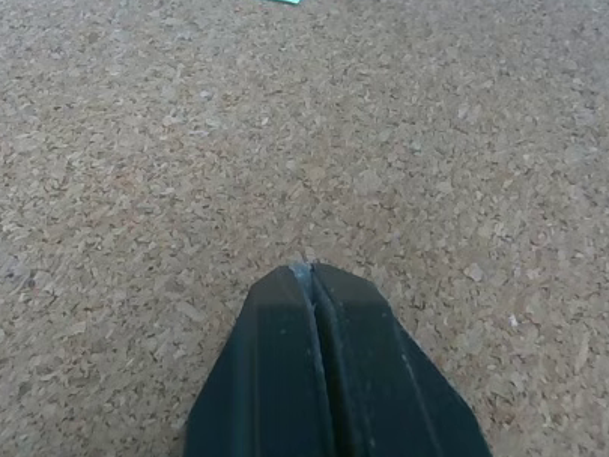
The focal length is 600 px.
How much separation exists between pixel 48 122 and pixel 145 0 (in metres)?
0.053

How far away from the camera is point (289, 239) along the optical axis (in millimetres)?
114

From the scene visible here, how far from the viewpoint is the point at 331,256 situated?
0.113 meters

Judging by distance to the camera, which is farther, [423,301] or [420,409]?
[423,301]

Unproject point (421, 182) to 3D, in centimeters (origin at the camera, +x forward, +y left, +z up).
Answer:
(12.7, -2.4, 1.0)

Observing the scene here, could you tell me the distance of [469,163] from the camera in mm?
133

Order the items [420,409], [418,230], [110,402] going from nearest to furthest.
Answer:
[420,409], [110,402], [418,230]

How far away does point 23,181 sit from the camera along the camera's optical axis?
11.5cm

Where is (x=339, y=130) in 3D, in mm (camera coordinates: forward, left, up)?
(135, -7, 22)

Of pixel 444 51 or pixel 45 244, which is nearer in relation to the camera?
pixel 45 244

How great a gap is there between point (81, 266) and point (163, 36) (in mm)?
73

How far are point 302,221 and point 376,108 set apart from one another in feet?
0.130

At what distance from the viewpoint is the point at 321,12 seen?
0.164 metres

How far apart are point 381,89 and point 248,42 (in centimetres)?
3.6

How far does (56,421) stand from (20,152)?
61 millimetres

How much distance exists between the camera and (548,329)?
108 millimetres

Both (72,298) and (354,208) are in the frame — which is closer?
(72,298)

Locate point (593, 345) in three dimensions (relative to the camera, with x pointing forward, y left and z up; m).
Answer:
(0.107, -0.050, -0.020)

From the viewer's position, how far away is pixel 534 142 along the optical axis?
0.456 feet

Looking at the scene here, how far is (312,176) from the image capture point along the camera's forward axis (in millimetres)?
125

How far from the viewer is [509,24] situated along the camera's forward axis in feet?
0.556

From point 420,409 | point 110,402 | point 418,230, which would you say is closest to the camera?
point 420,409

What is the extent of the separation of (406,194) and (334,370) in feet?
0.194
